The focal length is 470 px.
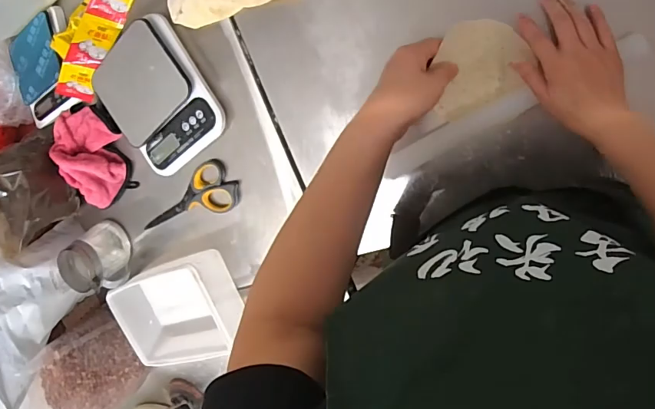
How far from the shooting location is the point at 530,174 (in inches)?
19.27

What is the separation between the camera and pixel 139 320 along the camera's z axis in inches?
29.48

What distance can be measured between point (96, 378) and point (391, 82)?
0.64 m

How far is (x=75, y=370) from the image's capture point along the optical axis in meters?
0.64

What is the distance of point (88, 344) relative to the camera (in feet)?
2.23

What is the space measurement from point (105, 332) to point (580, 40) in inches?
31.13

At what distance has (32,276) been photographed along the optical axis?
65.3 centimetres

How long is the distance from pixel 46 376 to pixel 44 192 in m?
0.32

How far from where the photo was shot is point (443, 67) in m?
0.43

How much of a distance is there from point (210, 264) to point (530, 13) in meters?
0.51

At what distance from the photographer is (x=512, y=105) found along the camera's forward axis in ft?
1.55

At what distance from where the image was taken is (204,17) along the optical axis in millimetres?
531

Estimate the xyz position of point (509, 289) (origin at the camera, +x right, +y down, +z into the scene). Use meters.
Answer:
(0.108, 0.048, 0.262)

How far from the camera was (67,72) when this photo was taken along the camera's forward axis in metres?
0.59

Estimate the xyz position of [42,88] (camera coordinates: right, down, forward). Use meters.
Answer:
(-0.456, -0.212, 0.643)

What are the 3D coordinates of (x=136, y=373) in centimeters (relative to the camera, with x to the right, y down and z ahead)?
(-35.1, 28.1, 75.4)
